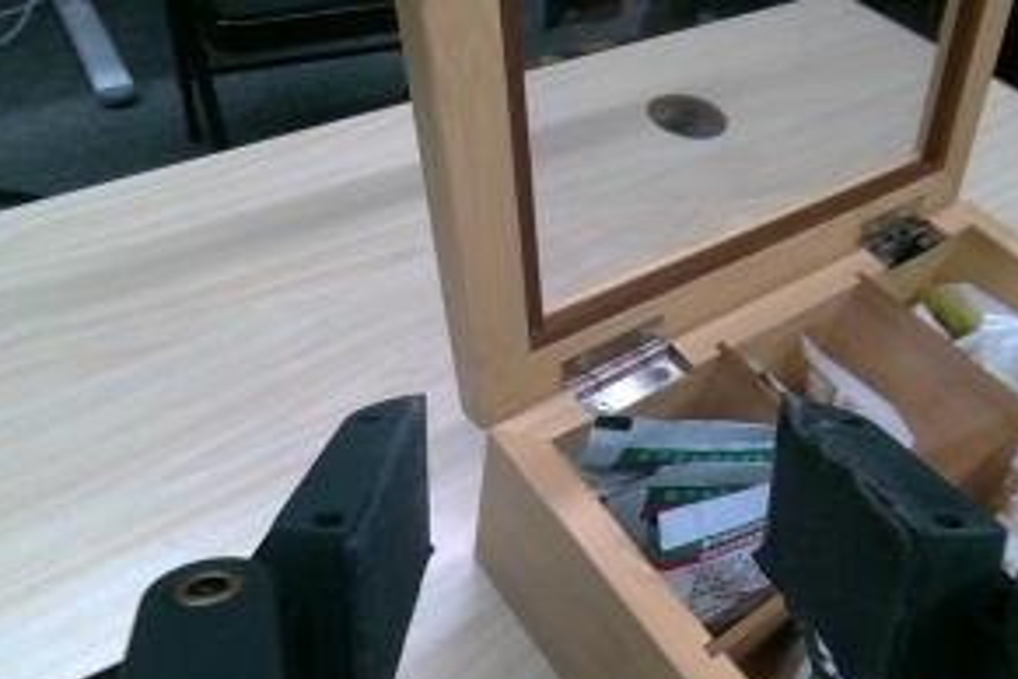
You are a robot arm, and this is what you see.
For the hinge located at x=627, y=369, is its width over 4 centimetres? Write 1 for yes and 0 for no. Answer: 0
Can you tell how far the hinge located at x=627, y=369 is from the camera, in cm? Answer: 22.6 centimetres
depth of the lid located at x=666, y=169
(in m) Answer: 0.220 metres
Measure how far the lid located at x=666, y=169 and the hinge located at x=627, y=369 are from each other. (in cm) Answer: 5.9 centimetres
